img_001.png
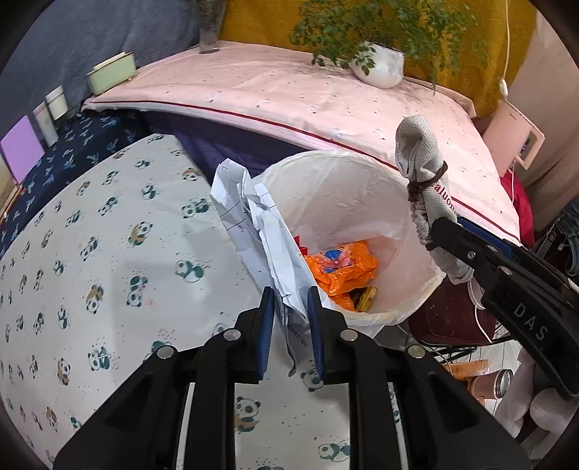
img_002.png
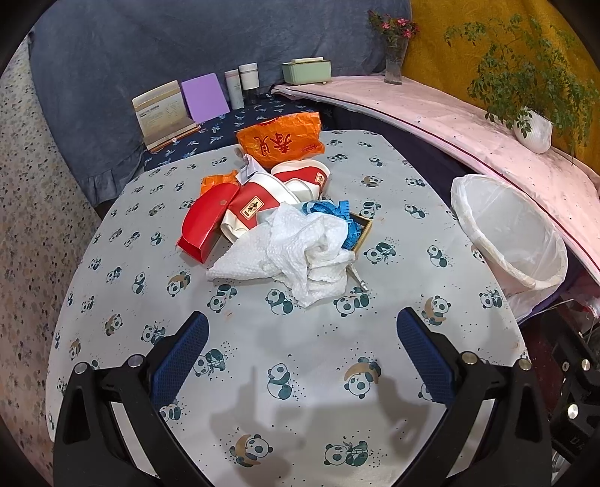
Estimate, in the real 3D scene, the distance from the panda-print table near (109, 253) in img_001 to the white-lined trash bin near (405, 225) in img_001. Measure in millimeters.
416

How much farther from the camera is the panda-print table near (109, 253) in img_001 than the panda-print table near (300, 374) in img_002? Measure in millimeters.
29

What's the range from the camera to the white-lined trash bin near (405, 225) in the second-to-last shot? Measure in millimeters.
313

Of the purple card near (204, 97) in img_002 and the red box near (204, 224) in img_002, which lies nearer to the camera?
red box

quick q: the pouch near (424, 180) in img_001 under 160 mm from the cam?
yes

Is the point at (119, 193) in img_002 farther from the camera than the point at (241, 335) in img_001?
yes

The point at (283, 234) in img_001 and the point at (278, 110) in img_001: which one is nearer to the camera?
point at (283, 234) in img_001

